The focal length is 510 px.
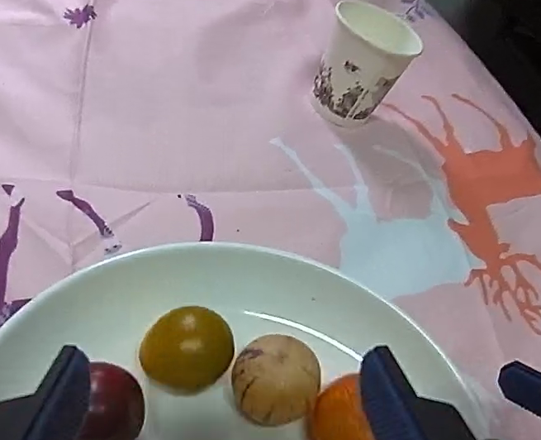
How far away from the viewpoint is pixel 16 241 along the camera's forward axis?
25.3 cm

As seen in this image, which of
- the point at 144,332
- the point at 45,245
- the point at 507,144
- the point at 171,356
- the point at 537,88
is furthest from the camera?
the point at 537,88

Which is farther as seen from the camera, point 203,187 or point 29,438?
point 203,187

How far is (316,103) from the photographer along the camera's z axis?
0.398m

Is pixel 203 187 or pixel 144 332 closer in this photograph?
pixel 144 332

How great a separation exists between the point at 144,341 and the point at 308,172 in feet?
0.591

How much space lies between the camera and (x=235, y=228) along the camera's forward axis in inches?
11.95

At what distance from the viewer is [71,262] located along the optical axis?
25.6 centimetres

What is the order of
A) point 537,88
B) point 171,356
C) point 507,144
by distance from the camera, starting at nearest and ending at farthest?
point 171,356, point 507,144, point 537,88

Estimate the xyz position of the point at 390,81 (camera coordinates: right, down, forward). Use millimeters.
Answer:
(92, -104, 368)

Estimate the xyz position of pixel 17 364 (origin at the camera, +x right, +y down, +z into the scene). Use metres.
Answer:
(-0.106, 0.062, 0.190)

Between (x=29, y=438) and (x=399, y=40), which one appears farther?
(x=399, y=40)

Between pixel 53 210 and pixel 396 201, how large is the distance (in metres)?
0.229

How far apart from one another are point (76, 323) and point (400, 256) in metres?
0.204

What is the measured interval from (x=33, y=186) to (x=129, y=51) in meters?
0.159

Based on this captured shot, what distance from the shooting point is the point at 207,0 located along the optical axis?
463mm

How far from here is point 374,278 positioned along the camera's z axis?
30.7 cm

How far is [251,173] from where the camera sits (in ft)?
1.113

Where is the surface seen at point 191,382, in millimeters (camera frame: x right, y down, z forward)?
(-34, 71, 214)

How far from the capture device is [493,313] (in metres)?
0.314

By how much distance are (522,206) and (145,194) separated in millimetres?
297

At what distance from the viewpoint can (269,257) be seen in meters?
0.258

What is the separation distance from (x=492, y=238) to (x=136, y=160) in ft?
0.857
